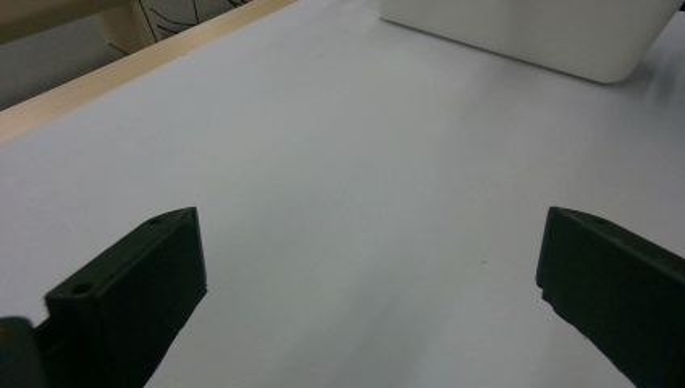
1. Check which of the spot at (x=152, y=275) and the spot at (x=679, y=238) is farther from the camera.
The spot at (x=679, y=238).
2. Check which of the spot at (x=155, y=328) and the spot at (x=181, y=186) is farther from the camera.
The spot at (x=181, y=186).
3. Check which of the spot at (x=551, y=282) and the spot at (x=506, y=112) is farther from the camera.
The spot at (x=506, y=112).
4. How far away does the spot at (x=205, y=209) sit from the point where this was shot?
9.2 inches.
